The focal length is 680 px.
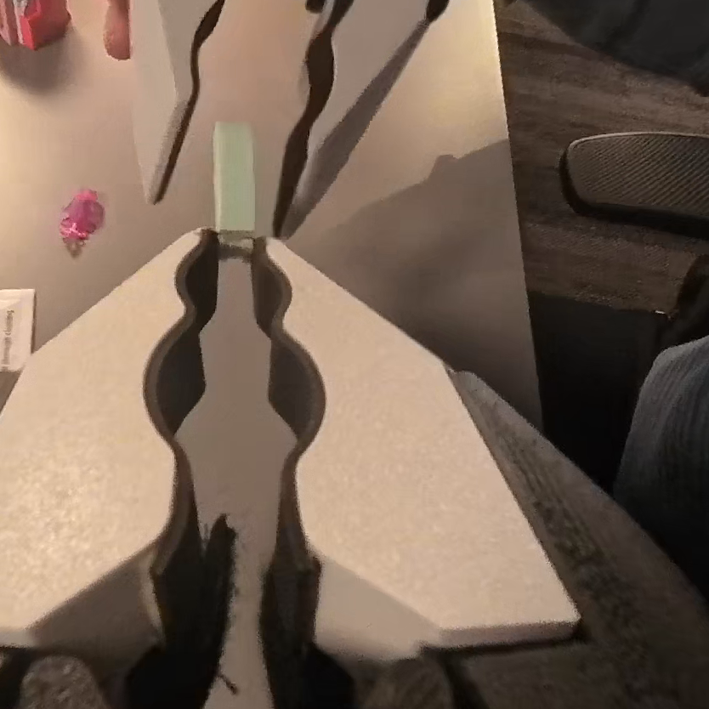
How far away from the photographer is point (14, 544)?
0.068 m

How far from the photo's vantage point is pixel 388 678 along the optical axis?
0.063 m

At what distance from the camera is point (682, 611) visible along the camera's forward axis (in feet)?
0.242

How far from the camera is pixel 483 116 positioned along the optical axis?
0.357 meters

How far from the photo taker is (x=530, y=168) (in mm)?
1469

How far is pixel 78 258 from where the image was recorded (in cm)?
24.2
